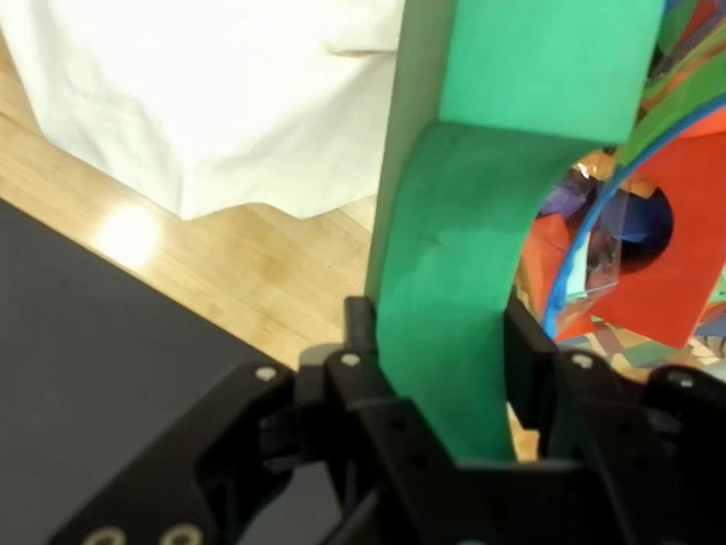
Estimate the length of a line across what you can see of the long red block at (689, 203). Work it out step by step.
Actual span ≈ 15.1 cm
Edges: (631, 330), (722, 132)
Apparent span = sqrt((722 - 631)^2 + (330 - 132)^2) = 218 px
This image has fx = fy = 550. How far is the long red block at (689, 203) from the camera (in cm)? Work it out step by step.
Depth = focal length * actual span / apparent span = 550 * 15.1 / 218 = 38.1 cm
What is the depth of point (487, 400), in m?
0.156
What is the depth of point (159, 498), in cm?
8.3
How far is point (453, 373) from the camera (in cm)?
15.6
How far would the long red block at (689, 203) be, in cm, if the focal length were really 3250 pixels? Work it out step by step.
Depth = focal length * actual span / apparent span = 3250 * 15.1 / 218 = 225.1 cm
